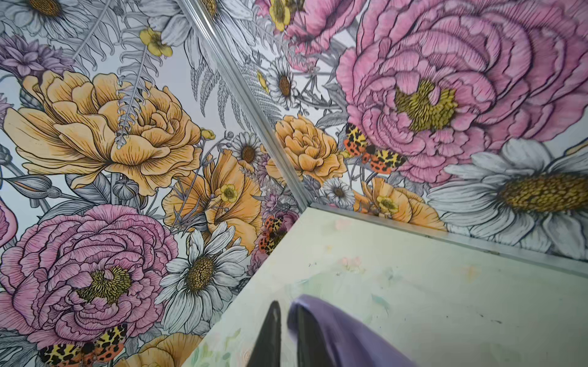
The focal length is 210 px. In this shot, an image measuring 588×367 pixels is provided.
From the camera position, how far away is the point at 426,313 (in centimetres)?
40.1

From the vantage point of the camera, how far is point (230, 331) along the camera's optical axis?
1.970 feet

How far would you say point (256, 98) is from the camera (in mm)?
670

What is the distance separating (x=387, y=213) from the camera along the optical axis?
61.7 cm

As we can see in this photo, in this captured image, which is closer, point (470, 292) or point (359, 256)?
point (470, 292)

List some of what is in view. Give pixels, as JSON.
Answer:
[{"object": "cloth", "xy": [343, 334]}]

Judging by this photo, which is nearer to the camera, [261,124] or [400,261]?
[400,261]

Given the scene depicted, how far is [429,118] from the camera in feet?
1.222

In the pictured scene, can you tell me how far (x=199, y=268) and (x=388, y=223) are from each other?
0.595 metres

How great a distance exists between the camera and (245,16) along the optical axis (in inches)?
19.41

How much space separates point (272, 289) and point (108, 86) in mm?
647

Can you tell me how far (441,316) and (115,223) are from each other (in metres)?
0.746

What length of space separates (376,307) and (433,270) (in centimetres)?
14.6

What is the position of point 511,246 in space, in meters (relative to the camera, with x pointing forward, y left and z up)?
(0.423, -0.460, -0.100)

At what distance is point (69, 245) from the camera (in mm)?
466

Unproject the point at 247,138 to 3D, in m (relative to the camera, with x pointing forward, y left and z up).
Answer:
(0.706, 0.139, 0.179)

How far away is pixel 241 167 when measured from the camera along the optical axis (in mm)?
705

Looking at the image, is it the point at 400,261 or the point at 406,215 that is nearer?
the point at 400,261
